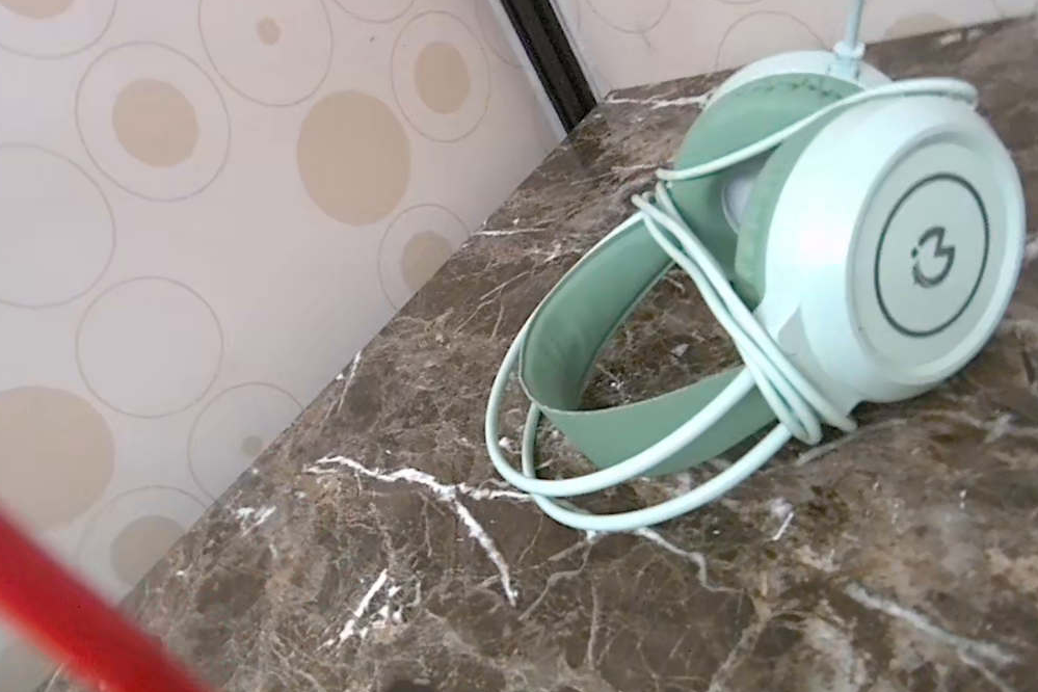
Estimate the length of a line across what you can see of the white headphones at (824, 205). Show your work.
True size: about 13.7 cm
Edges: (690, 131), (1006, 305)
Apparent size = sqrt((1006 - 690)^2 + (305 - 131)^2) = 361 px
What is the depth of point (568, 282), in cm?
36.8
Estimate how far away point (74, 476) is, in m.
0.536
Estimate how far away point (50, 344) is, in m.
0.511
